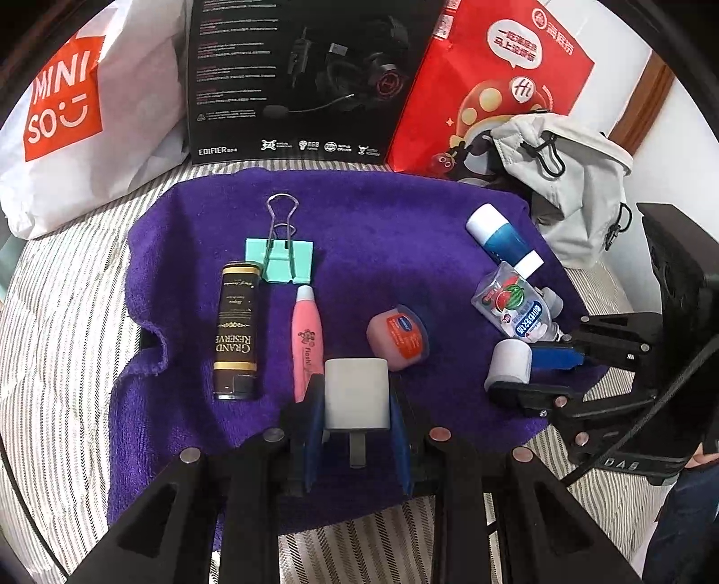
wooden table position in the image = Not in frame
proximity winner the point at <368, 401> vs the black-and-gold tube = point at <368, 401>
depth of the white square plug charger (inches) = 4.1
